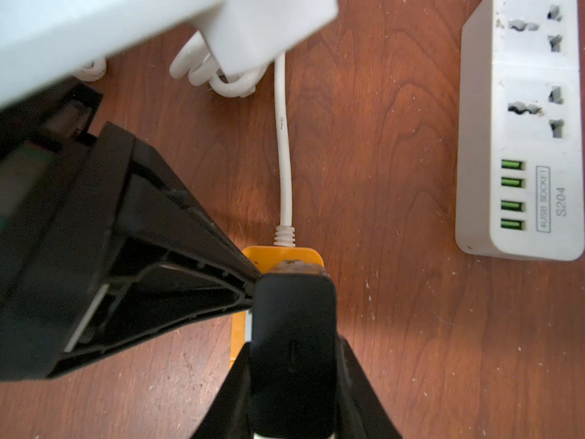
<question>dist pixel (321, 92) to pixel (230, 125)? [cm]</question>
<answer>Approximately 7.0 cm</answer>
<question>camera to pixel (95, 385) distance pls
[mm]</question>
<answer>Approximately 164 mm</answer>
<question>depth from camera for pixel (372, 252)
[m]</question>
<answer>Approximately 0.162 m</answer>
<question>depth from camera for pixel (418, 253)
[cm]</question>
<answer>Approximately 16.0 cm</answer>
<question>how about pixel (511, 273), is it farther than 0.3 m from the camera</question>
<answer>No</answer>
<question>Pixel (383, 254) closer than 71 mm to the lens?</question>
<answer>No</answer>
